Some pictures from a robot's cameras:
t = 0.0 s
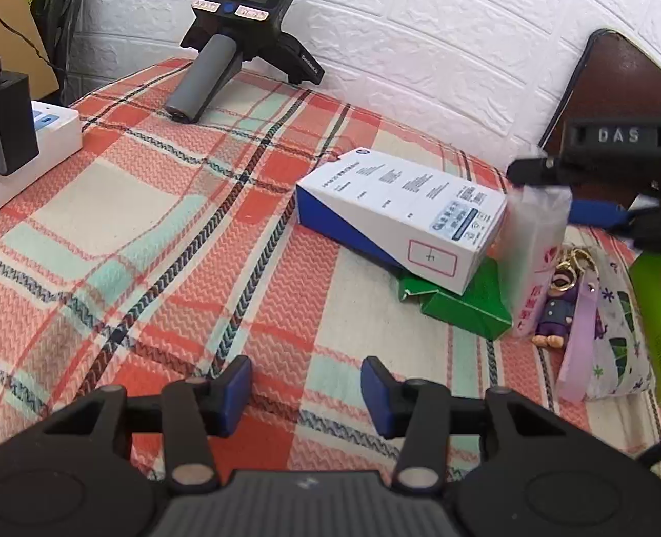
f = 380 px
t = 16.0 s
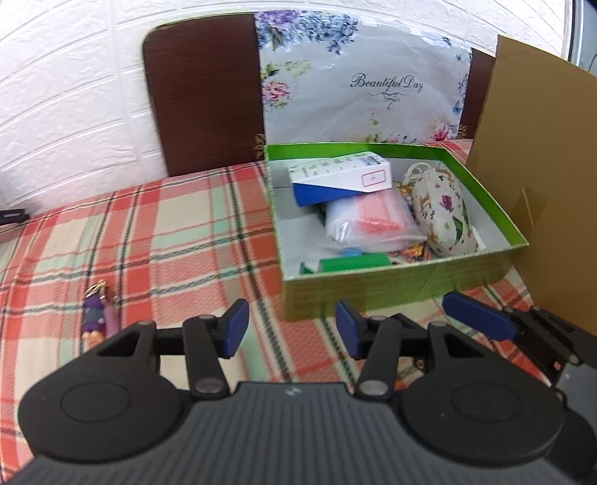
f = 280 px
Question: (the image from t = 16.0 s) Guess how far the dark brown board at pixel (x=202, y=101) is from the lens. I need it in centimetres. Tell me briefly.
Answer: 36.0 centimeters or so.

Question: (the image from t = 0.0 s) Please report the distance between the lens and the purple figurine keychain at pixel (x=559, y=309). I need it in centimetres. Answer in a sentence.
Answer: The camera is 22.8 centimeters from the purple figurine keychain at pixel (x=559, y=309).

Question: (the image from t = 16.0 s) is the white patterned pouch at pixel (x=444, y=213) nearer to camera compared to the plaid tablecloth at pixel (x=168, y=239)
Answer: yes

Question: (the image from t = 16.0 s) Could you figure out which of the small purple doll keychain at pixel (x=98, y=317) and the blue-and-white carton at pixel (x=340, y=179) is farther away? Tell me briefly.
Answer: Probably the blue-and-white carton.

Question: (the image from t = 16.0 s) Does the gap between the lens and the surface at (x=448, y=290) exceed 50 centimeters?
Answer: no

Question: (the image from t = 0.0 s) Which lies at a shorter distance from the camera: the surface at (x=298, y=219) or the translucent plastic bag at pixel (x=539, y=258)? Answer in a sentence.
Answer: The translucent plastic bag at pixel (x=539, y=258) is closer.

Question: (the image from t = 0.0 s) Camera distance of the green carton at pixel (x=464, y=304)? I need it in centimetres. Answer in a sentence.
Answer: The green carton at pixel (x=464, y=304) sits about 20.7 centimeters away.

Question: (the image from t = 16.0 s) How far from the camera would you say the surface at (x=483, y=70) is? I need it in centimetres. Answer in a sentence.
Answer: That's 44.4 centimeters.

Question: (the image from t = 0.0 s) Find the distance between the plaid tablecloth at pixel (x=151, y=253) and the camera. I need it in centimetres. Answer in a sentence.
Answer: The plaid tablecloth at pixel (x=151, y=253) sits about 19.3 centimeters away.

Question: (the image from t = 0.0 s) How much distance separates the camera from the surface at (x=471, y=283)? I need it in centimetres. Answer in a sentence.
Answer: Its depth is about 21.7 centimeters.

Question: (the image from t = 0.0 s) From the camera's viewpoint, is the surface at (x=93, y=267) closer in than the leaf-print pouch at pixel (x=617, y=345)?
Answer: yes

